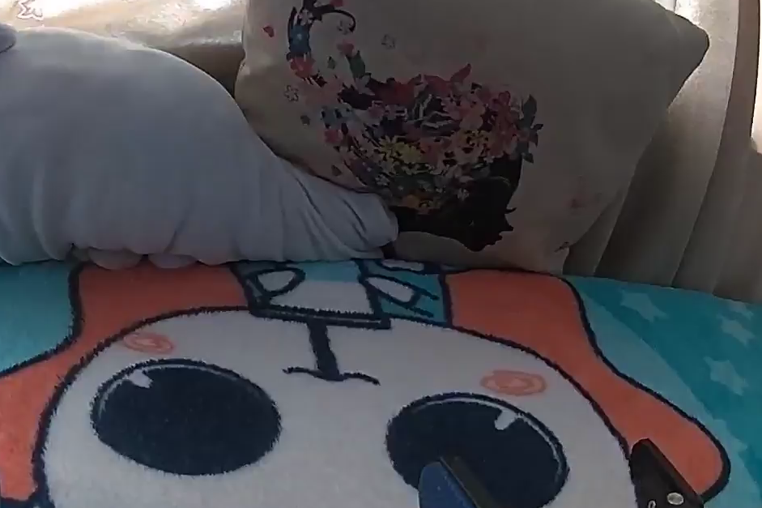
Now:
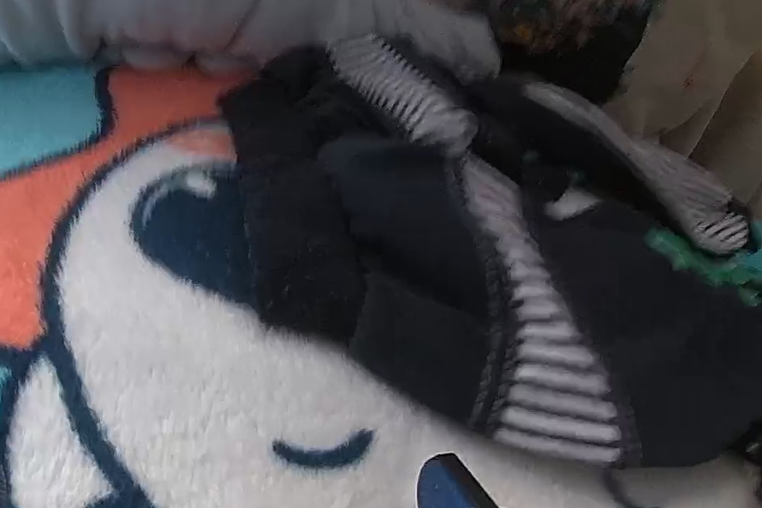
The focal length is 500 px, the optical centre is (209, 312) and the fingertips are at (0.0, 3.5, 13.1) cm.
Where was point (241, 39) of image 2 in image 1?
[178, 244]
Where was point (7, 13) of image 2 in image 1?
out of view
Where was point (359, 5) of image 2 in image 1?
[269, 206]
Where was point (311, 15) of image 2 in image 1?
[230, 221]
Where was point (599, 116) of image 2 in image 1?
[489, 258]
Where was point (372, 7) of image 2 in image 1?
[279, 206]
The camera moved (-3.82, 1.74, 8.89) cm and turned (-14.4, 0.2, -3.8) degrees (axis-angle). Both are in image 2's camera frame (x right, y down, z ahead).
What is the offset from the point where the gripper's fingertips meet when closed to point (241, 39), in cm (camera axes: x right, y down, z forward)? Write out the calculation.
In image 1: (178, 244)
Lens distortion: too large to triangulate
Depth ≈ 26.5 cm
Right of the camera ≈ 1.9 cm
Down from the camera ≈ -16.2 cm
From the fingertips = (right, down, depth) − fingertips = (1.9, -16.2, 26.5) − (0.0, 3.5, 13.1) = (1.9, -19.7, 13.4) cm
Between the fingers? no
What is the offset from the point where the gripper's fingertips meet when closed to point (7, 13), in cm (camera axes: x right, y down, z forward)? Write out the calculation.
In image 1: out of view, so can't triangulate
Depth ≈ 24.1 cm
Right of the camera ≈ -12.0 cm
Down from the camera ≈ -17.8 cm
From the fingertips = (right, down, depth) − fingertips = (-12.0, -17.8, 24.1) − (0.0, 3.5, 13.1) = (-12.0, -21.3, 11.0) cm
Between the fingers? no
